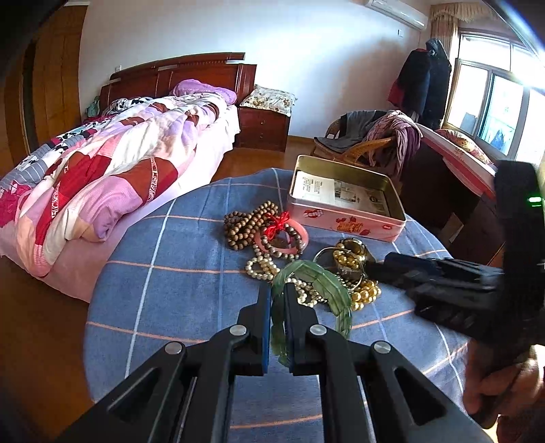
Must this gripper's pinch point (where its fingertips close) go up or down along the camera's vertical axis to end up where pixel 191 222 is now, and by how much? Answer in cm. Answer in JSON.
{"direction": "up", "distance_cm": 5.3}

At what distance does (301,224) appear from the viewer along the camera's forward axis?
12.95 inches

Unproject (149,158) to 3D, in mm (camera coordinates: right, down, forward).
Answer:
(-410, -250, 567)

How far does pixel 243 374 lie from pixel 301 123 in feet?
8.531

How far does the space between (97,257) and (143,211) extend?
0.635 ft

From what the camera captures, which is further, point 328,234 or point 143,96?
point 143,96

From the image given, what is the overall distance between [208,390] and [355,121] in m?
1.647

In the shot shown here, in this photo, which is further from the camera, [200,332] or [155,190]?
[155,190]

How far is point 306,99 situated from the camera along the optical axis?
6.678 feet

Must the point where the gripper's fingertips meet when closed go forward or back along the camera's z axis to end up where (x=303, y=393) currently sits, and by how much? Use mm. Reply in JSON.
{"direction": "forward", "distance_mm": 20}

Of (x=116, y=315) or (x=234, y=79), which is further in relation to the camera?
(x=234, y=79)

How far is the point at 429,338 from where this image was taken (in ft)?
0.626

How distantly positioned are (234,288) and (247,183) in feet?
0.685

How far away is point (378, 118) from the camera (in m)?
1.201

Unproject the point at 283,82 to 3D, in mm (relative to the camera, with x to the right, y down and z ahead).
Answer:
(96, -1700, 1894)

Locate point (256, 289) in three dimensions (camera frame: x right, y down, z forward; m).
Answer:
(-0.021, 0.063, 0.235)

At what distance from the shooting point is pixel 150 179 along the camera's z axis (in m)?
0.518

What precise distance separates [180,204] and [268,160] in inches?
69.52

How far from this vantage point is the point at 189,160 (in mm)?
750

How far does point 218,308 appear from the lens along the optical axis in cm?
20.9

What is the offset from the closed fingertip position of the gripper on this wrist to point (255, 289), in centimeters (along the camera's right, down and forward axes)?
(-2.2, 2.8, 10.5)

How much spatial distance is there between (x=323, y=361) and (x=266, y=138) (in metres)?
2.220

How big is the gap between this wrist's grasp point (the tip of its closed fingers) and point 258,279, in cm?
11.8

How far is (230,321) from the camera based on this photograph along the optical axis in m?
0.200

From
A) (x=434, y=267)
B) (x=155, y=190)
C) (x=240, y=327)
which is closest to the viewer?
(x=240, y=327)

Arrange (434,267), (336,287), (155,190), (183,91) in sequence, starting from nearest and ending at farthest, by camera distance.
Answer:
(336,287) < (434,267) < (155,190) < (183,91)

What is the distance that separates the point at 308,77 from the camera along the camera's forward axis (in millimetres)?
1845
